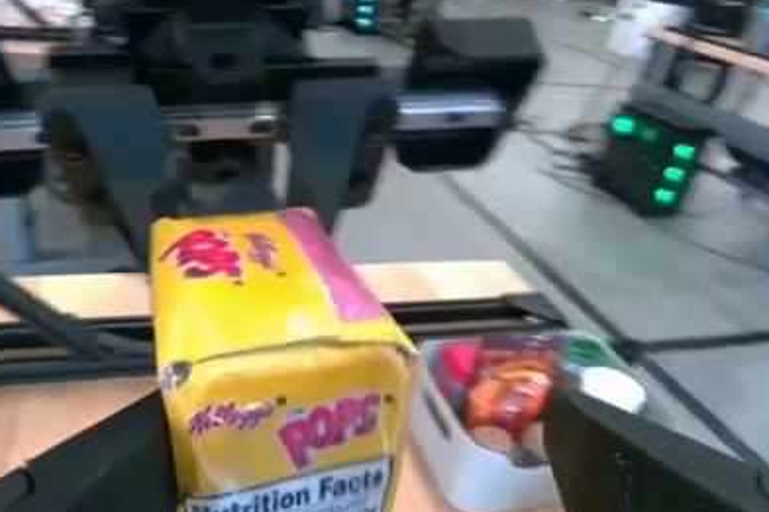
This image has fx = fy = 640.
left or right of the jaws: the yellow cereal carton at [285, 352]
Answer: Left.
